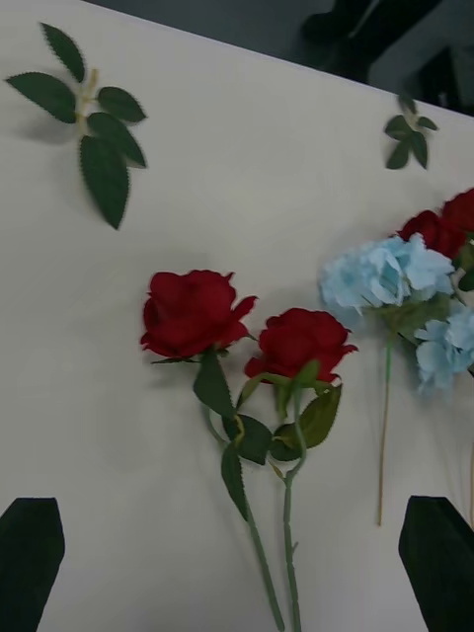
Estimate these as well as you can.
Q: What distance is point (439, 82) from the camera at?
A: 207.6 cm
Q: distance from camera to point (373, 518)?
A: 40.1 cm
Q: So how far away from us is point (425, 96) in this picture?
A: 214.9 cm
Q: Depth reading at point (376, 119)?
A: 54.4 cm
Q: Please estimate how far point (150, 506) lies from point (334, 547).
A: 19.4 cm
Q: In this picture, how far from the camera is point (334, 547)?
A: 36.9 cm
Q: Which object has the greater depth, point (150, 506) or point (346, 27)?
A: Point (346, 27)
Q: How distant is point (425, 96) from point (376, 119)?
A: 206.1 cm
